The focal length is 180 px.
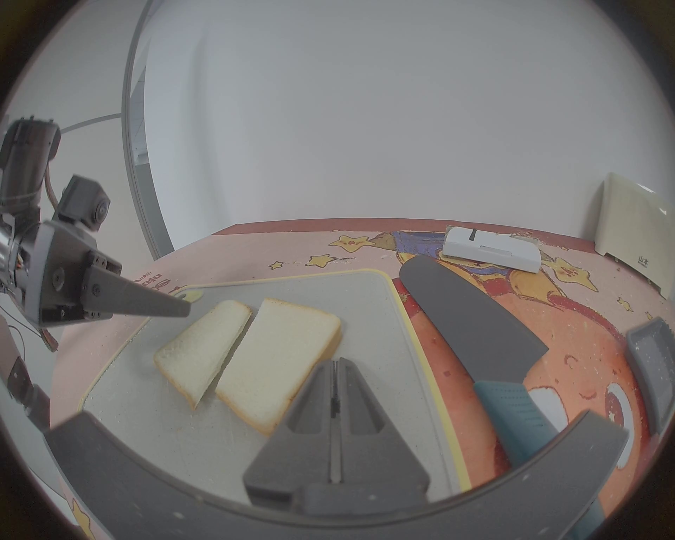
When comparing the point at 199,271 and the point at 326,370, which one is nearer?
the point at 326,370

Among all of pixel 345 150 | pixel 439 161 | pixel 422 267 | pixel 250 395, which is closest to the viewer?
pixel 250 395

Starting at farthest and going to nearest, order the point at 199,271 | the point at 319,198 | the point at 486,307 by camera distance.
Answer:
the point at 319,198, the point at 199,271, the point at 486,307

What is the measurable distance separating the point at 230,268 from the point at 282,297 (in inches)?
5.52

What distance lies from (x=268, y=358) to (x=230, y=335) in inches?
1.48

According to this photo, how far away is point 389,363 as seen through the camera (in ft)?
0.295

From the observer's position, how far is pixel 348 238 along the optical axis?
29.1 cm

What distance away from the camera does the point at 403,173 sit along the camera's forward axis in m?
0.333

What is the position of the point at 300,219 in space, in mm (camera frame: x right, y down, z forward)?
(-103, -140, 483)

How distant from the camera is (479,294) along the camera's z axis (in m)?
0.126

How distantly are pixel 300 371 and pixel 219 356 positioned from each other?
0.175 feet

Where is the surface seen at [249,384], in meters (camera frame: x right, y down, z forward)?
(-0.043, 0.055, 0.075)

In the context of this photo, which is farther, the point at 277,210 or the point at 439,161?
the point at 277,210

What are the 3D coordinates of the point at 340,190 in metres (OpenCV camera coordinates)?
(0.007, -0.188, 0.404)

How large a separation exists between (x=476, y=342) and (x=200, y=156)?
901 mm

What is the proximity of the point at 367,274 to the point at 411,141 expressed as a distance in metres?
0.306

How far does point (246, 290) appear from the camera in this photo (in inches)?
6.97

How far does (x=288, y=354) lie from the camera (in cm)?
8.9

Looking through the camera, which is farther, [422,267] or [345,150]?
[345,150]

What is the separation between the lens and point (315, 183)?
420 mm

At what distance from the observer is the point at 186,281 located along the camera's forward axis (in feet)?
0.727

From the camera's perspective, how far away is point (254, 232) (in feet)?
1.379

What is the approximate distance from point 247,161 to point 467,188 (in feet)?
1.895
